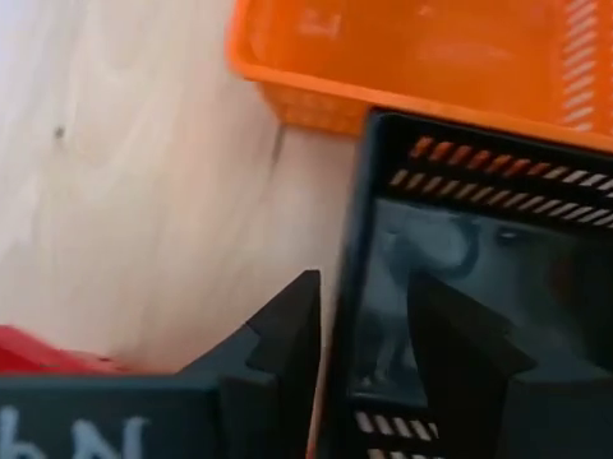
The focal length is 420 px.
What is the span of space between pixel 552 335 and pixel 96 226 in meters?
0.18

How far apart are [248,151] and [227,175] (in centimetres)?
1.3

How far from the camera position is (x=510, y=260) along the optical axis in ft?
0.55

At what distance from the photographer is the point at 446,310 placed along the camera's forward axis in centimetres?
8.3

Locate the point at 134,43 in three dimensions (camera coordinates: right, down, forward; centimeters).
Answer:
(-7.2, -7.8, 17.8)

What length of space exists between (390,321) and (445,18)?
0.462 ft

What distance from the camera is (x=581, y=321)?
165 millimetres

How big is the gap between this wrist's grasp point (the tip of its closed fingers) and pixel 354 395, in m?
0.06

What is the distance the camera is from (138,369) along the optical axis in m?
0.15

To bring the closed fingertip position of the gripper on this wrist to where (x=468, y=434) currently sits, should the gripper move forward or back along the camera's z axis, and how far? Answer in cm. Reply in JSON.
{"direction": "back", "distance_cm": 3.6}

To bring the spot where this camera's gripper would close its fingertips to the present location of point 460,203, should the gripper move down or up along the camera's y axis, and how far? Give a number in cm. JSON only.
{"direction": "up", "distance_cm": 2.9}

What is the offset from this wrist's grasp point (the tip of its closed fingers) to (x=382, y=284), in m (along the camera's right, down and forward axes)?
(0.015, 0.003, 0.055)

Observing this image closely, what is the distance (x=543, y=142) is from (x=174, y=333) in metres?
0.14

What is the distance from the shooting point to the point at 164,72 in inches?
6.95

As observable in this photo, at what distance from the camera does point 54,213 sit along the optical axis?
6.40 inches

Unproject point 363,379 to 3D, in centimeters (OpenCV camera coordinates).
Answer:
(2.2, 5.7, 15.7)

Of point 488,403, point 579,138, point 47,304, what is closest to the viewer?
point 488,403

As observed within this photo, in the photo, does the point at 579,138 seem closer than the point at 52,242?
Yes

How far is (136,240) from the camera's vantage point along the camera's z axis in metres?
0.16

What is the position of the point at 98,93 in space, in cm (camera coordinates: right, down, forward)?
(-8.4, -5.5, 17.3)

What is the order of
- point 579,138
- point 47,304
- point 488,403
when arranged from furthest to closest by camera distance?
point 47,304
point 579,138
point 488,403

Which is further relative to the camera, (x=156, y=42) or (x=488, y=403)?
(x=156, y=42)

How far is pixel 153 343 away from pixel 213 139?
83 mm

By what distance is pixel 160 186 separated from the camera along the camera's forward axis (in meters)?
0.17

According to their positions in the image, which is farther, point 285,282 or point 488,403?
point 285,282

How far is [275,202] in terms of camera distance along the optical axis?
0.17 metres
